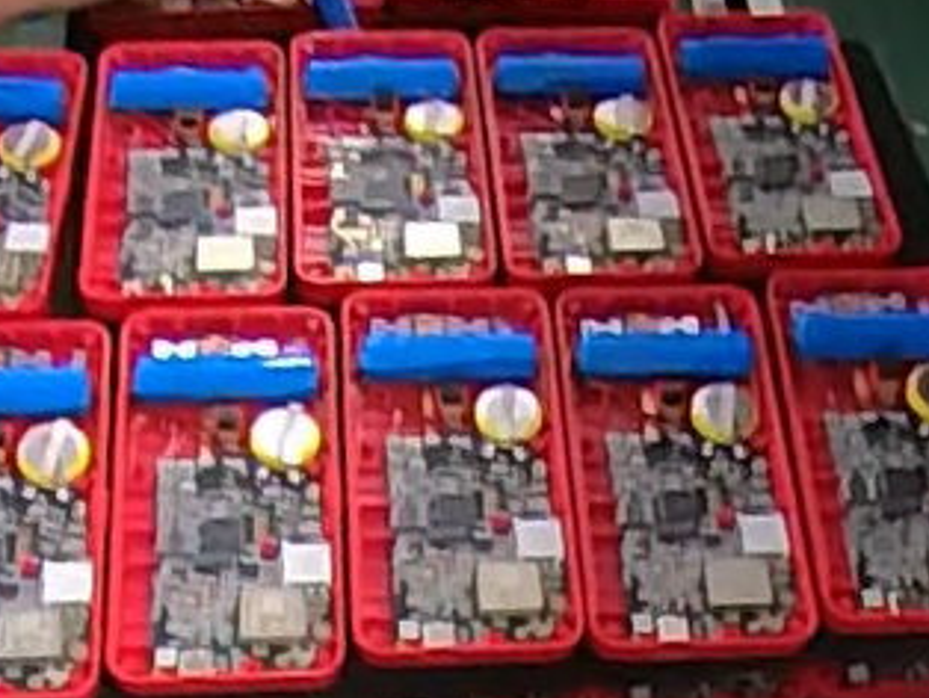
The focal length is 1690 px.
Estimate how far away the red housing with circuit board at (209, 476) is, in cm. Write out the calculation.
Opposite edges: (219, 311), (226, 695)
Actual size: about 10.8 cm
Size in the image = sqrt((226 - 219)^2 + (695 - 311)^2) = 384 px
Distance from the camera = focal length * actual size / size in the image = 1690 * 10.8 / 384 = 47.5 cm
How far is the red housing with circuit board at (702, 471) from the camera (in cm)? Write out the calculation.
Opposite edges: (665, 284), (708, 663)
Actual size: about 11.0 cm
Size in the image = sqrt((708 - 665)^2 + (663 - 284)^2) = 381 px
Distance from the camera = focal length * actual size / size in the image = 1690 * 11.0 / 381 = 48.8 cm
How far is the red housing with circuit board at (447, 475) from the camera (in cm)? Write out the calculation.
Opposite edges: (457, 286), (468, 667)
Actual size: about 10.8 cm
Size in the image = sqrt((468 - 457)^2 + (667 - 286)^2) = 381 px
Distance from the camera = focal length * actual size / size in the image = 1690 * 10.8 / 381 = 47.9 cm
